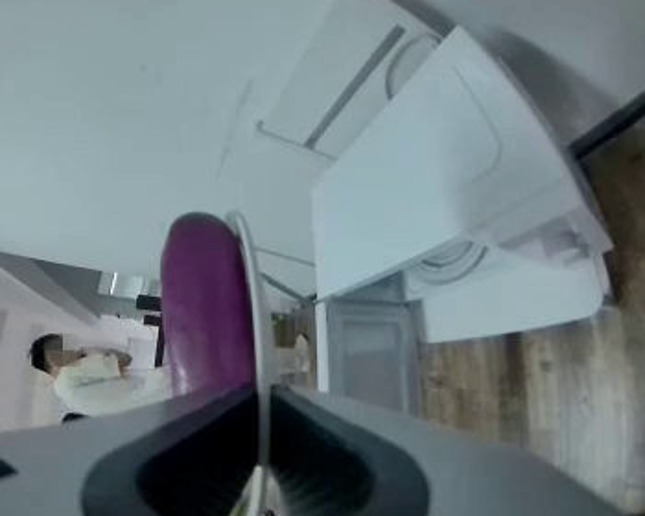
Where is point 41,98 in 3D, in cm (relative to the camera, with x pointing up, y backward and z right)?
(34.0, -34.7, -57.7)

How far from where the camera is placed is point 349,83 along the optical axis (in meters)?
0.444

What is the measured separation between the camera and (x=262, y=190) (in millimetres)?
755

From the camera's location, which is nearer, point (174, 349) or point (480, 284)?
point (174, 349)

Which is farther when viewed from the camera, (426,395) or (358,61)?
(426,395)

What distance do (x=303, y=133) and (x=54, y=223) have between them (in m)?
1.061

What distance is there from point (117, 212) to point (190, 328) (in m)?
0.940

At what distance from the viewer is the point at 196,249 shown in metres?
0.123

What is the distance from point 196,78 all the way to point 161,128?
0.159 m

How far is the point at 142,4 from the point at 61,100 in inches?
11.80

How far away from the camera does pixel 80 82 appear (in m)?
0.351

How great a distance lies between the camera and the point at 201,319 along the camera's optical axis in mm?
115

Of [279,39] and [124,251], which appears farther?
[124,251]

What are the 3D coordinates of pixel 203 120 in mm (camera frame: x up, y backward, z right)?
(291, -508, -242)

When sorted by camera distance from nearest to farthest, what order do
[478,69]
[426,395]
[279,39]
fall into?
[478,69] < [279,39] < [426,395]

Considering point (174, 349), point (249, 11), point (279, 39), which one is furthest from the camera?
point (279, 39)

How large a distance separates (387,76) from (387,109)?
0.214 feet

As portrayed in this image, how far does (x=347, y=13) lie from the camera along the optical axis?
329mm

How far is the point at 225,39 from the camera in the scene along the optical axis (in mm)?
358

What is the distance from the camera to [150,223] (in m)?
0.863

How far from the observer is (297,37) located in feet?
1.225

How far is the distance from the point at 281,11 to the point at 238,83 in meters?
0.155

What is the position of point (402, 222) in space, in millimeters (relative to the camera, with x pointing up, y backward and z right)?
(48, -384, 111)
